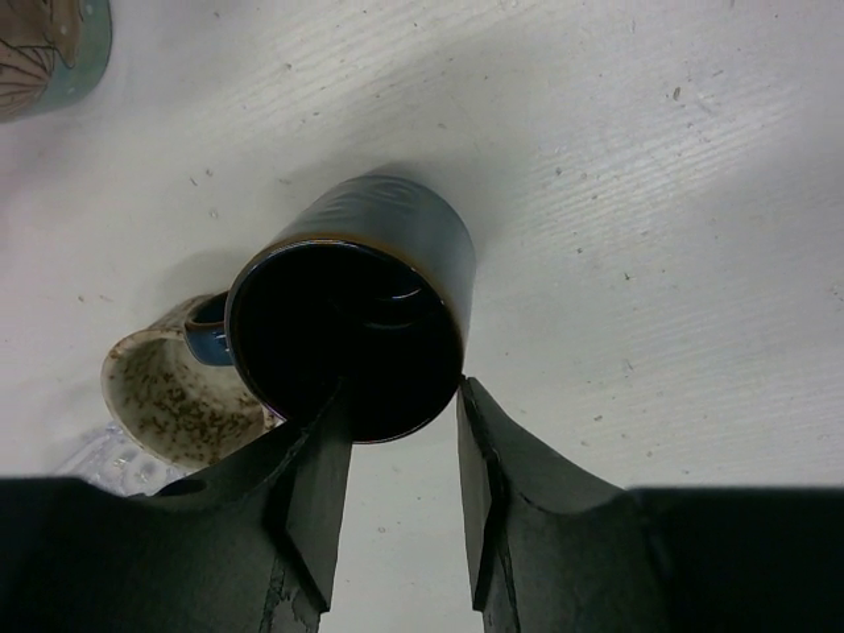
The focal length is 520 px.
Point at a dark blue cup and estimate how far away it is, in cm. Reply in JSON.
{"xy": [356, 297], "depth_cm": 19.7}
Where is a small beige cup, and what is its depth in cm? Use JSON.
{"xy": [189, 412], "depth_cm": 23.5}
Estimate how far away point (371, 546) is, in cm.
29.1
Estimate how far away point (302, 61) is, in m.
0.174
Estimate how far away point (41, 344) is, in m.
0.251
